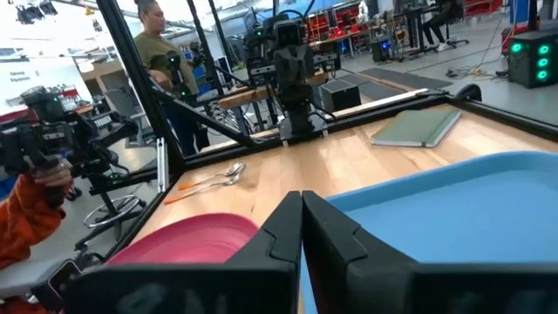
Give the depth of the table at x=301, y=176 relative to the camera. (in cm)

56.3

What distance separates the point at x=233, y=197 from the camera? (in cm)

56.2

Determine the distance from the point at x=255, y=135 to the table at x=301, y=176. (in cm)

32.7

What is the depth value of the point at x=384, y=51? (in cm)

479.8

